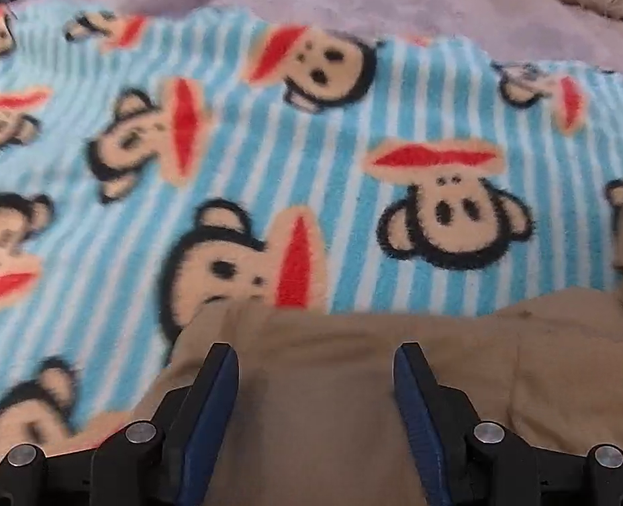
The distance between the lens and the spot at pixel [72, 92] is 0.216 metres.
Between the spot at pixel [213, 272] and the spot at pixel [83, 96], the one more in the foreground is the spot at pixel [213, 272].
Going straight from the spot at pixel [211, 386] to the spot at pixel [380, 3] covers 0.314 metres.
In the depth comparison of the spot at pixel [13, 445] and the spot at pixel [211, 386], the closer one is the spot at pixel [211, 386].
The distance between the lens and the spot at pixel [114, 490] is 0.057 metres.
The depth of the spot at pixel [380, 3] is 0.287 metres.
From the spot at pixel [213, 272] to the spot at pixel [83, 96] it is 0.150 metres.
